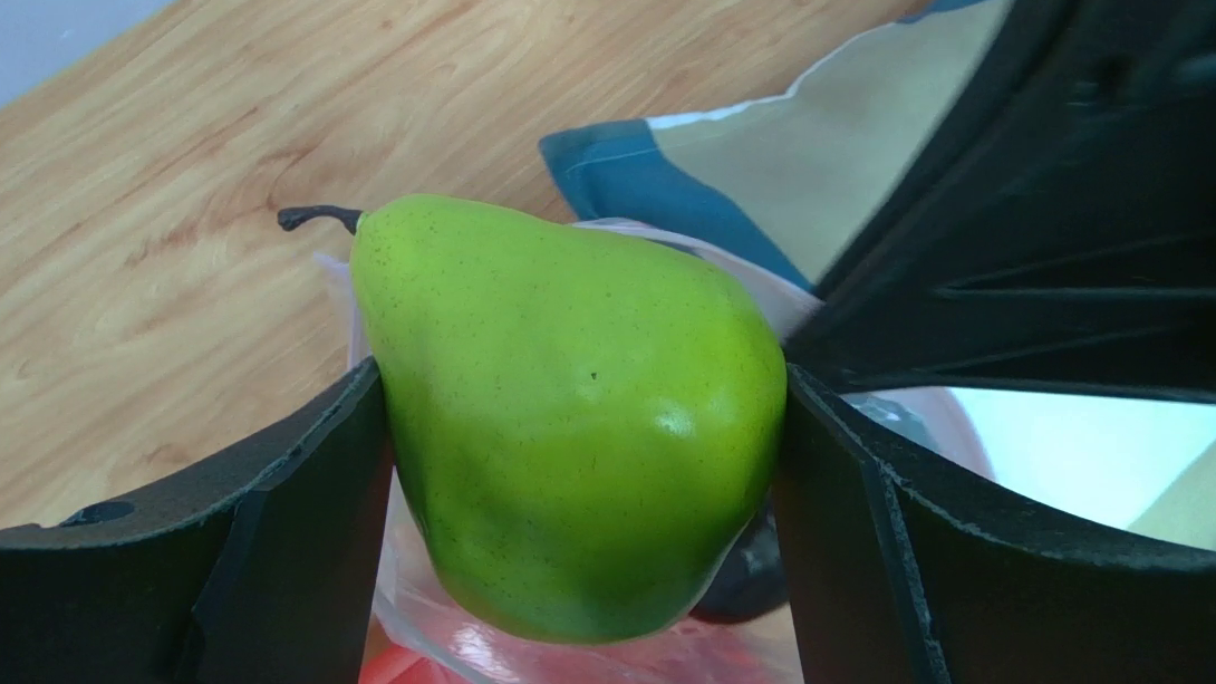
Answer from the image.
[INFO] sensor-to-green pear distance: 10.8 cm
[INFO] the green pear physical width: 6.7 cm
